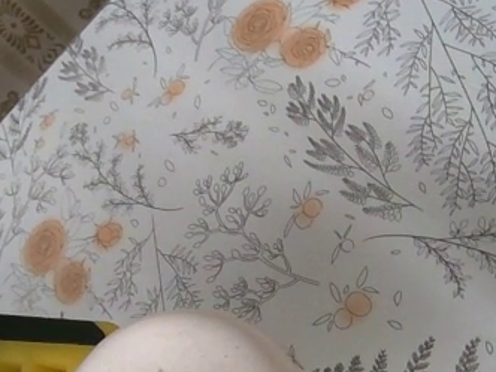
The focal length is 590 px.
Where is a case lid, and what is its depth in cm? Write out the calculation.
Position in the image: (188, 365)
Edges: (79, 365), (295, 365)
Apparent span = 295 - 79 = 216 px
Actual span ≈ 4.1 cm
Depth = focal length × actual span / apparent span = 590 × 4.1 / 216 = 11.2 cm
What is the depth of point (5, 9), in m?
0.51
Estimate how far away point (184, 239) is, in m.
0.34
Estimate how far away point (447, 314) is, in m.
0.25
